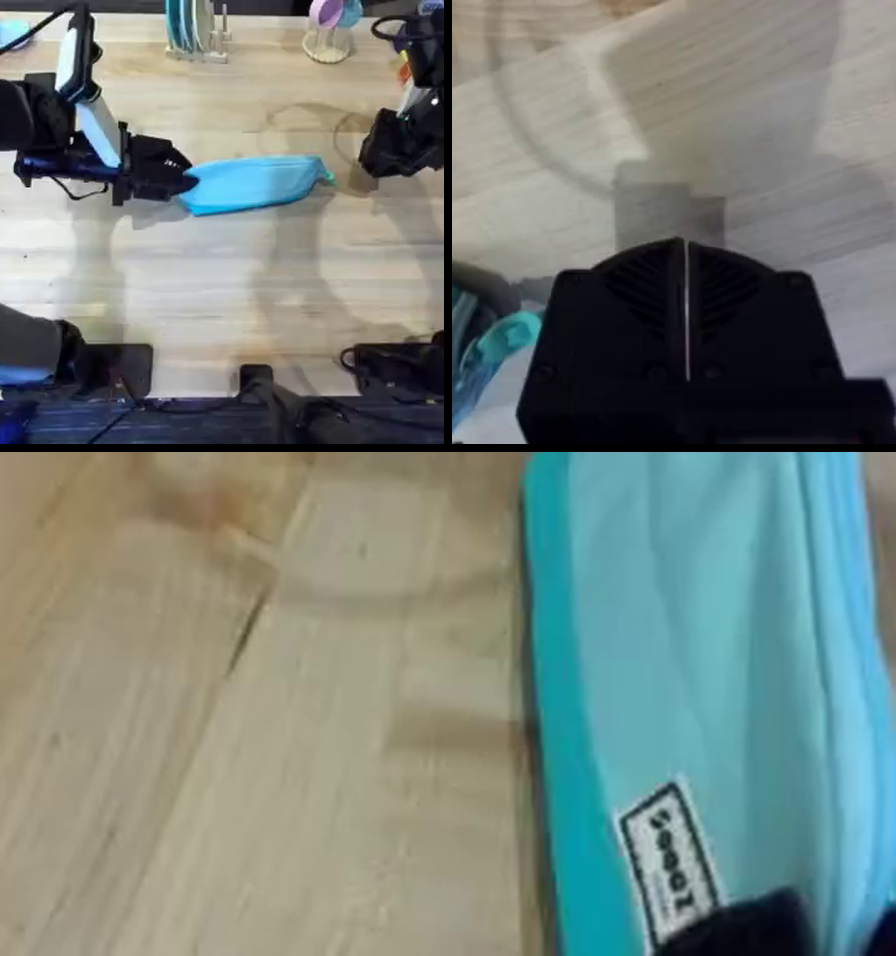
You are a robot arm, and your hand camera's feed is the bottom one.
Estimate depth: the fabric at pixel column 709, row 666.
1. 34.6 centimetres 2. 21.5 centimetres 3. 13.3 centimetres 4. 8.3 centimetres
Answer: 2
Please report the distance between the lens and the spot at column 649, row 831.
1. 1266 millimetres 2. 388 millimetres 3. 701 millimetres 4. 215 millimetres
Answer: 4
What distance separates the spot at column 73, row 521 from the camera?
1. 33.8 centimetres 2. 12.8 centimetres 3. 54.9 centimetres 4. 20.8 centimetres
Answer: 1
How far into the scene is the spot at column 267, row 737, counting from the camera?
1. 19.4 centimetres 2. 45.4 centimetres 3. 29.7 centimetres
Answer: 3
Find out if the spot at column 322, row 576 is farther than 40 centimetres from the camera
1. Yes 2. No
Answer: 2
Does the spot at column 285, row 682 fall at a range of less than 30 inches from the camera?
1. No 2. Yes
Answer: 2
